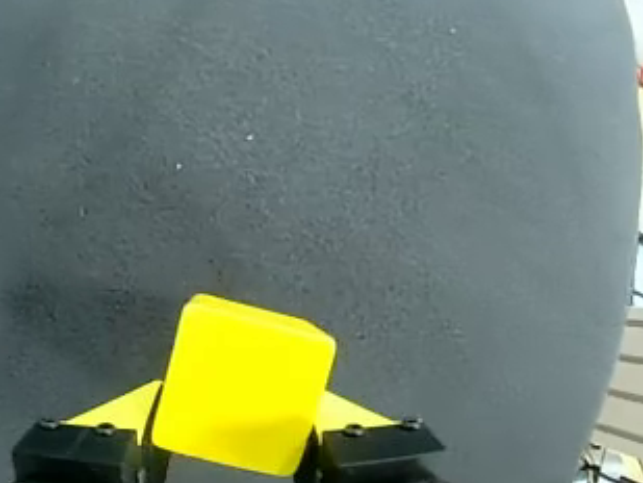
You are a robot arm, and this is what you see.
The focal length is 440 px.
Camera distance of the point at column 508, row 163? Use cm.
Roughly 15.5 cm.

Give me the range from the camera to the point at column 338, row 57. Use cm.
Roughly 13.9 cm.

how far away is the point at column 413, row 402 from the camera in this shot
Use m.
Roughly 0.137 m.

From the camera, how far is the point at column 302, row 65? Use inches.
Roughly 5.3 in.

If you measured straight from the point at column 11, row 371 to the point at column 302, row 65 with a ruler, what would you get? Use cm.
Roughly 13.5 cm.

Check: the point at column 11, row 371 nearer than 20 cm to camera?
Yep.

